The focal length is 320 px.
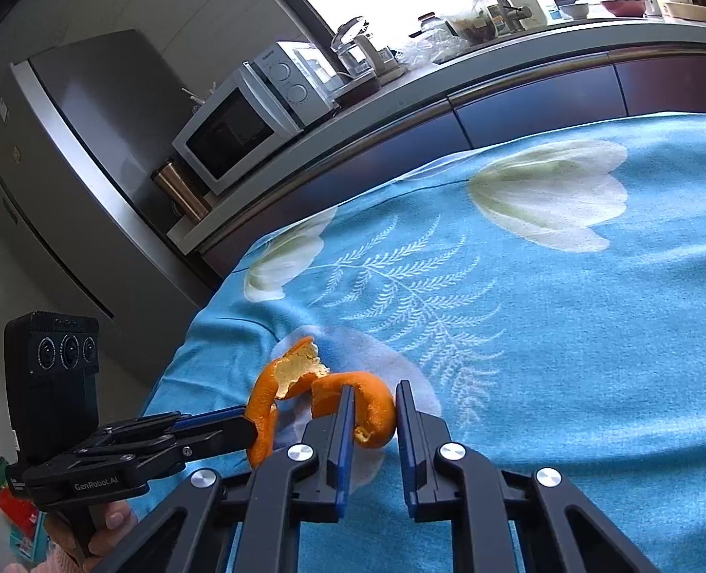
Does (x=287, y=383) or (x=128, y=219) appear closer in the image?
(x=287, y=383)

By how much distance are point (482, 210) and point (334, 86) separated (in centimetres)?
77.0

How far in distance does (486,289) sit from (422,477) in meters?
0.121

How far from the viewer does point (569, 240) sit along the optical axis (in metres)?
0.149

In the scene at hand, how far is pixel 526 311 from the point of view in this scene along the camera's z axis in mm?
137

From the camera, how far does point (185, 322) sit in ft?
2.786

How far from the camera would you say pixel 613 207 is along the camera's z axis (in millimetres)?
140

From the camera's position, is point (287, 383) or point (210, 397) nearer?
point (287, 383)

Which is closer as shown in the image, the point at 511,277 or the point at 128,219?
the point at 511,277

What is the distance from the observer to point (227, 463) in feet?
0.598

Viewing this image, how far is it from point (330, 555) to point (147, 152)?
3.441ft

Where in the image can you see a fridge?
(62,166)

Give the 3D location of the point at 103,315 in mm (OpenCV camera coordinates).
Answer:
(-963, 82, 930)

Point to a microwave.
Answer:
(237, 130)

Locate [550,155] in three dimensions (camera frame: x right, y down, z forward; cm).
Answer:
(14.9, -10.6, 19.4)

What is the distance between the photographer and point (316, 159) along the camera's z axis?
0.578 meters

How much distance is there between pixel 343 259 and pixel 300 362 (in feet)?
0.422

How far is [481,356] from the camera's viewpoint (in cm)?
13.6

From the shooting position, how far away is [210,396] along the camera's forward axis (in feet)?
0.839
